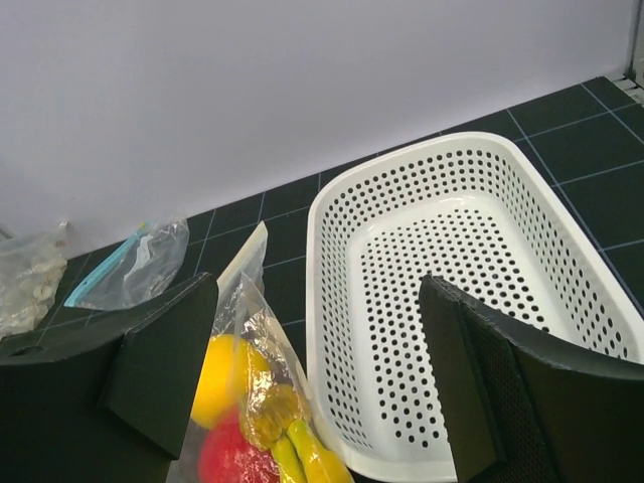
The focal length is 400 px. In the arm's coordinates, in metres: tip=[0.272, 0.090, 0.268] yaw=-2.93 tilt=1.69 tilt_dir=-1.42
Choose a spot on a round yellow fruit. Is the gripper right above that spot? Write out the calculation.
Round yellow fruit: at (231, 367)
Where the gripper would land: (453, 481)
Offset right in the image ≈ -0.133 m
Offset up in the image ≈ 0.063 m
Image right, in the arm's axes = (cos(yaw), sin(yaw)) = (cos(-2.93), sin(-2.93)) = (-0.978, -0.210)
Image up, in the arm's axes = (-sin(yaw), cos(yaw)) = (0.210, -0.978)
Move = offset right × image right + offset up × image up = -0.133 × (-0.978, -0.210) + 0.063 × (0.210, -0.978) = (0.143, -0.034) m
Target = tip + move = (0.272, 0.090) + (0.143, -0.034) = (0.415, 0.056) m
Distance to move = √(0.143² + (-0.034)²) = 0.147 m
Lined up (within 0.02 m)? 0.147 ≥ 0.02, so no
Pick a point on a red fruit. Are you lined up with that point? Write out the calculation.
Red fruit: at (228, 460)
Where the gripper would land: (453, 481)
Offset right in the image ≈ -0.135 m
Offset up in the image ≈ 0.000 m
Image right, in the arm's axes = (cos(yaw), sin(yaw)) = (cos(-2.93), sin(-2.93)) = (-0.978, -0.210)
Image up, in the arm's axes = (-sin(yaw), cos(yaw)) = (0.210, -0.978)
Move = offset right × image right + offset up × image up = -0.135 × (-0.978, -0.210) + 0.000 × (0.210, -0.978) = (0.132, 0.028) m
Target = tip + move = (0.272, 0.090) + (0.132, 0.028) = (0.404, 0.118) m
Distance to move = √(0.132² + 0.028²) = 0.135 m
Lined up (within 0.02 m)? 0.135 ≥ 0.02, so no
